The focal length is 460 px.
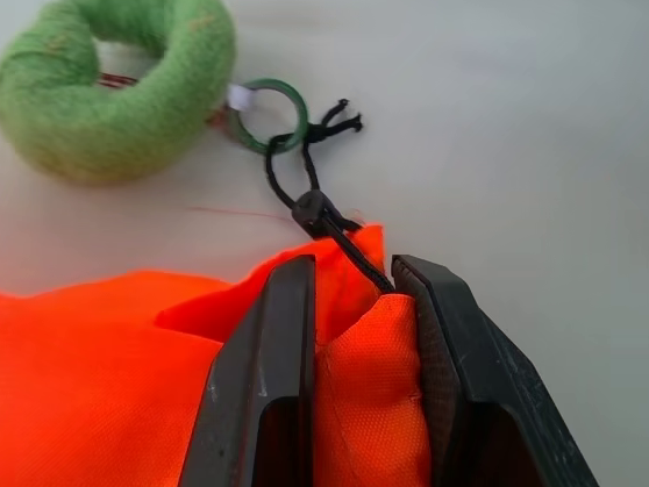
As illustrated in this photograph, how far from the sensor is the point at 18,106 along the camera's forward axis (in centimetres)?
10.6

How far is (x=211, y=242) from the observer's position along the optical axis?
0.390 ft

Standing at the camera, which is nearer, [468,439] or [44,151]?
[468,439]

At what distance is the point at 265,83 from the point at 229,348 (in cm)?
8.9

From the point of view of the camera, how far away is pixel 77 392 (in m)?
0.083

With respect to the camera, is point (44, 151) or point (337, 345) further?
point (44, 151)

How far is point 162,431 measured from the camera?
0.082 metres

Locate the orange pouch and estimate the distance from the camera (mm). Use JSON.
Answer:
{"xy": [81, 399], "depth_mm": 83}

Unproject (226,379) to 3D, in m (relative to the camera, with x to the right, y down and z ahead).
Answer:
(-0.014, 0.019, 0.065)

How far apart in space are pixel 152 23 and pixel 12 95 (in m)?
0.041

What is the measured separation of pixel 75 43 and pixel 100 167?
0.105 ft

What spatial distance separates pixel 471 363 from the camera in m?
0.066

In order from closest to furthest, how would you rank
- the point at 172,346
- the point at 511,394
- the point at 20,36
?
the point at 511,394 → the point at 172,346 → the point at 20,36

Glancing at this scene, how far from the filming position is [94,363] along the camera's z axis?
84mm

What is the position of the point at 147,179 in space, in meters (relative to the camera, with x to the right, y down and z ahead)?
(-0.048, -0.018, 0.124)

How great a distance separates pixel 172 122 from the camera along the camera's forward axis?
0.118m

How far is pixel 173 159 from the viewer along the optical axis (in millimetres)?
126
